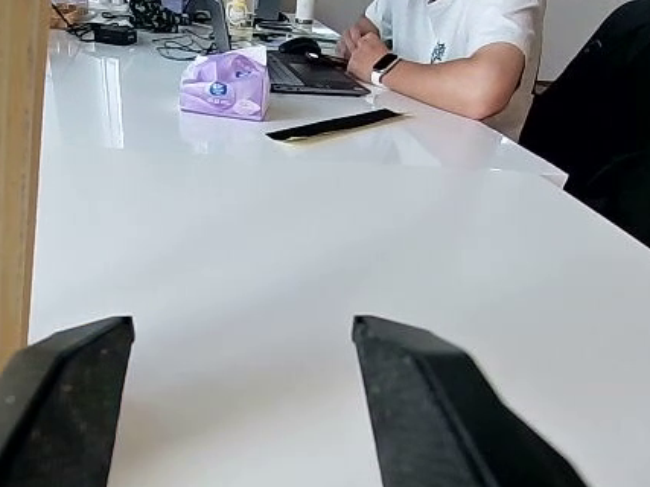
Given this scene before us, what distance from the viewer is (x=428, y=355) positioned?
7.5 centimetres

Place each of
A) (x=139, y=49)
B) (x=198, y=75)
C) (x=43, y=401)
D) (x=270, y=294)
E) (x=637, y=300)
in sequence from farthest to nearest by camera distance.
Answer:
1. (x=139, y=49)
2. (x=198, y=75)
3. (x=637, y=300)
4. (x=270, y=294)
5. (x=43, y=401)

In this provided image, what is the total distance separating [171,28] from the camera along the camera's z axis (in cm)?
118.9

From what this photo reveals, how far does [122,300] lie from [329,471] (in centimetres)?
16.8

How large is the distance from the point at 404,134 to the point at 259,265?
1.391 feet

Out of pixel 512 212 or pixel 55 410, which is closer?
pixel 55 410

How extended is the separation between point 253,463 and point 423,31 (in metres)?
1.002

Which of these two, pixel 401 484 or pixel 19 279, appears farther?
pixel 19 279

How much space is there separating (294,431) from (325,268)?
15.5 centimetres

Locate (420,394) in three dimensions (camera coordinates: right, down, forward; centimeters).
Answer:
(1.4, 2.3, 7.0)

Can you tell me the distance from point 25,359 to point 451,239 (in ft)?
1.297

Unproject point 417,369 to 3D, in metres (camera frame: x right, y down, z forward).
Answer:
(0.014, 0.019, 0.072)

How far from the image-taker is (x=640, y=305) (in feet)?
1.248

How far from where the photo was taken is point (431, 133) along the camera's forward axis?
0.719 metres

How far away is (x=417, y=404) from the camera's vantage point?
70mm

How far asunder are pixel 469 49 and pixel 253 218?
2.047ft

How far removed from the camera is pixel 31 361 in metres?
0.066

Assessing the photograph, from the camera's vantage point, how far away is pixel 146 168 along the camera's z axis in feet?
1.529

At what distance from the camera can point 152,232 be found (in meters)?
0.361

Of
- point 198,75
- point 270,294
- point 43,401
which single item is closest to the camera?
point 43,401

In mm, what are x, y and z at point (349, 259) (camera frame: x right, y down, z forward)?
(19, 13, 372)

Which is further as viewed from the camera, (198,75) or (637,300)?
(198,75)

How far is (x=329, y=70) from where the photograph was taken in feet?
3.241
